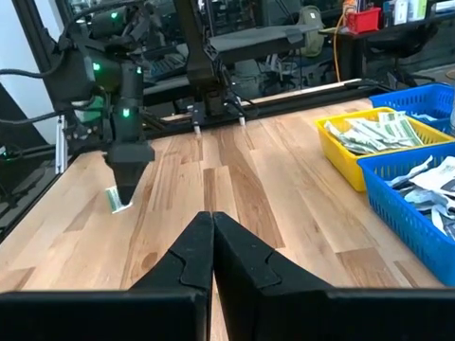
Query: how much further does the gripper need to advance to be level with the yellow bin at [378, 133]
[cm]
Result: Approx. 30.6 centimeters.
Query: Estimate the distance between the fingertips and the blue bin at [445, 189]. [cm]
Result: That's about 27.3 centimeters.
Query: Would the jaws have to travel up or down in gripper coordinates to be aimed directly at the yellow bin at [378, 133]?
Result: Move down.
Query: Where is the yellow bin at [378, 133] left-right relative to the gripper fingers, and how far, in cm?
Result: 24.7 centimeters right.
